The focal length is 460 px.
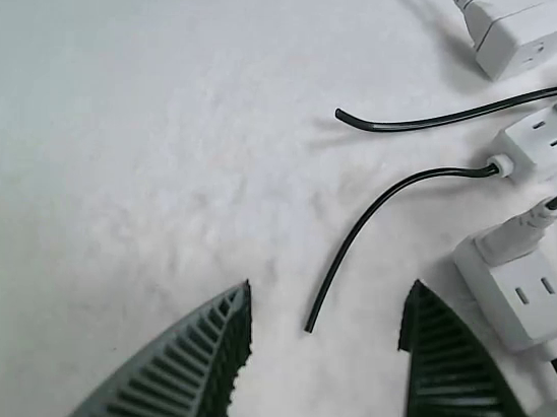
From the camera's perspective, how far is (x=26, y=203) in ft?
0.65

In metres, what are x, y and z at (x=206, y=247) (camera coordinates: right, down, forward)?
(-0.030, 0.016, 0.192)

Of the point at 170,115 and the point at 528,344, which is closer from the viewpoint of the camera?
the point at 528,344

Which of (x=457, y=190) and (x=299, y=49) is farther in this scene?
(x=299, y=49)

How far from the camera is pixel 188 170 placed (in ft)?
0.68

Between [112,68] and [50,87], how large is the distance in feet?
0.10

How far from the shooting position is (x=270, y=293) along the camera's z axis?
0.18 metres

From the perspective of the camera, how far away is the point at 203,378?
92 mm

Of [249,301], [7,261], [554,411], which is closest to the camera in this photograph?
[249,301]

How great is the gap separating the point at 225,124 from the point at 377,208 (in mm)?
80

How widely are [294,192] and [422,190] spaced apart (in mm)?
56

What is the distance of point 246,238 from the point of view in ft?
0.64

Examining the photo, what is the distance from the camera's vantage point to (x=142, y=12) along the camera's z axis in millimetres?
239

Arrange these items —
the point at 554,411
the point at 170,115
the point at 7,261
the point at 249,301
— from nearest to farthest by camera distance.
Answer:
1. the point at 249,301
2. the point at 554,411
3. the point at 7,261
4. the point at 170,115

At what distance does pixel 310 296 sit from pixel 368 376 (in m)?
0.04

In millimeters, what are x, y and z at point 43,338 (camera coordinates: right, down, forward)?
(-90, 50, 175)

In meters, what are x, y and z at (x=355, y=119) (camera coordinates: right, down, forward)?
(0.035, -0.041, 0.211)

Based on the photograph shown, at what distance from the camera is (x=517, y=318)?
0.17 metres

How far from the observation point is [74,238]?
0.632 ft

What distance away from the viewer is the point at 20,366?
0.562 ft

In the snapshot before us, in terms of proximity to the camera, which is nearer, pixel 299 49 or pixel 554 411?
pixel 554 411

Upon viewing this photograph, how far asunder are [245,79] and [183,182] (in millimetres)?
61

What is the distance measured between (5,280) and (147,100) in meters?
0.10
